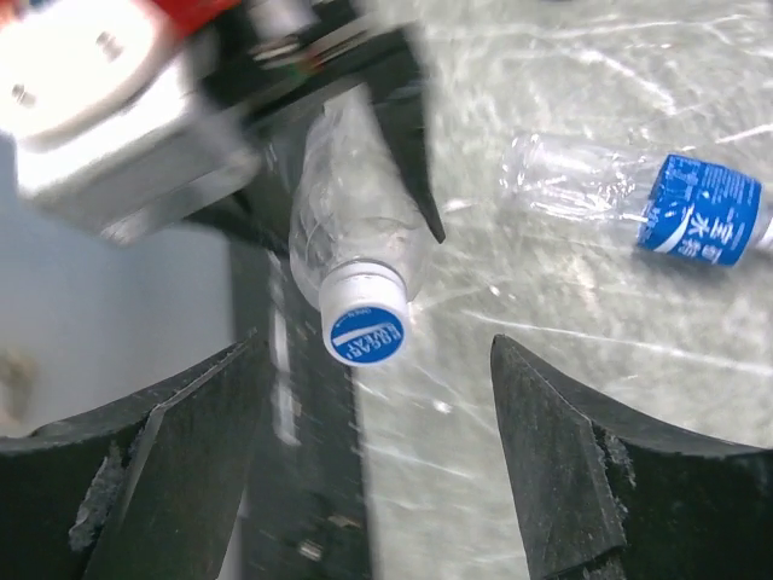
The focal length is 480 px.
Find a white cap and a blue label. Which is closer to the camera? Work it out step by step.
White cap: at (364, 296), depth: about 15.5 cm
Blue label: at (702, 210), depth: about 32.2 cm
Comparison: 15.5 < 32.2
Closer: white cap
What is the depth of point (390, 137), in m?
0.17
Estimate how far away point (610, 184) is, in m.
0.40
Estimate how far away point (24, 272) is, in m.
0.56
